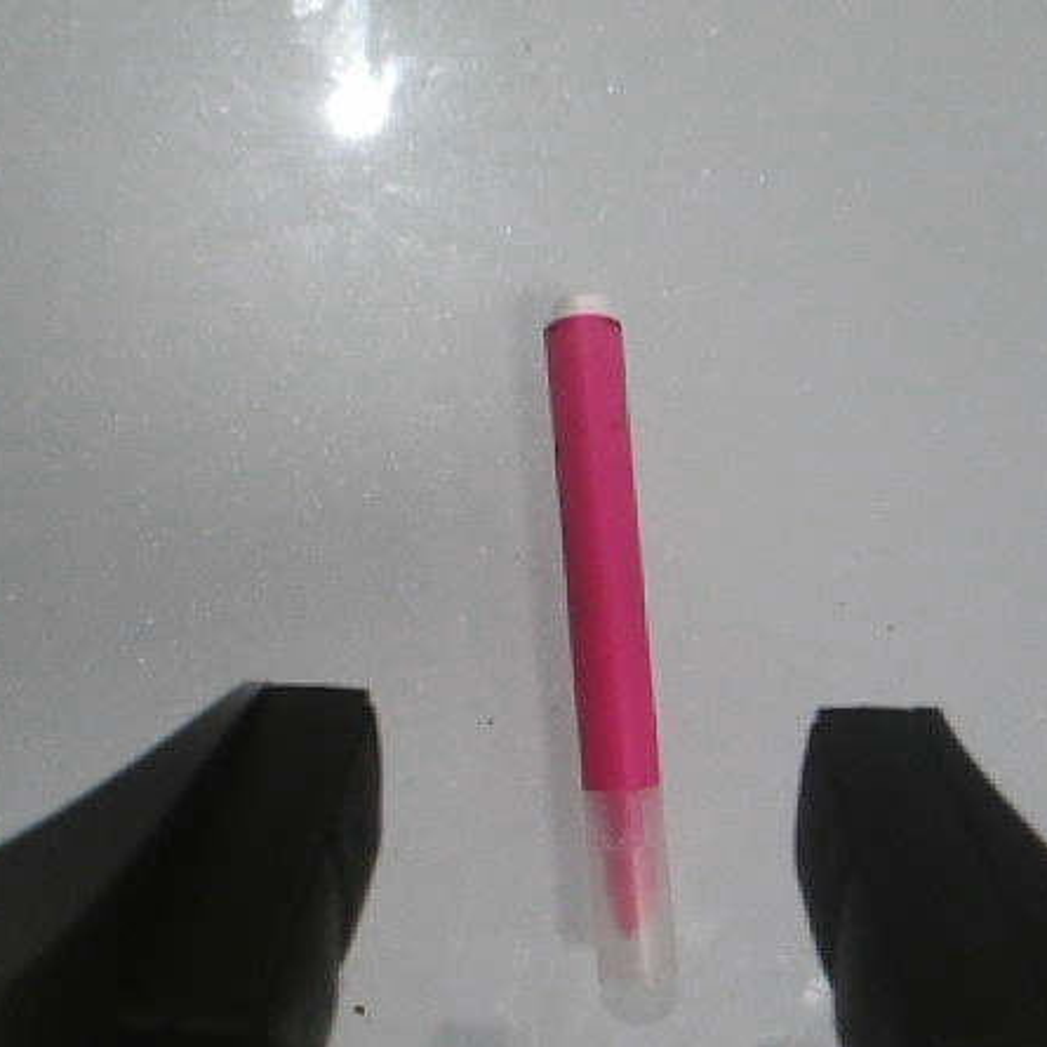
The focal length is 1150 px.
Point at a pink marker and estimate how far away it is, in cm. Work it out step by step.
Location: (584, 339)
Edges: (581, 297), (641, 1017)
Apparent size = sqrt((641 - 581)^2 + (1017 - 297)^2) = 722 px
Physical size ≈ 14.2 cm
Distance = focal length * physical size / apparent size = 1150 * 14.2 / 722 = 22.6 cm
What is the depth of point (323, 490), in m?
0.232
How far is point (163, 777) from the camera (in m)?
0.093
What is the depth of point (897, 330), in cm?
24.9
